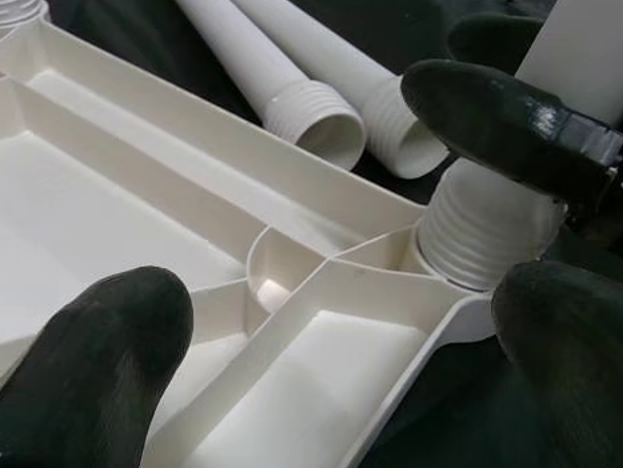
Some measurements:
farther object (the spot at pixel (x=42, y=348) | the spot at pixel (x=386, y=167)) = spot at pixel (x=386, y=167)
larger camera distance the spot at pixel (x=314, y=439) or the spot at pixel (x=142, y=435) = spot at pixel (x=314, y=439)
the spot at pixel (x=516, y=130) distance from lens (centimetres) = 16
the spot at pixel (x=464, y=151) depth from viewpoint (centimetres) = 17
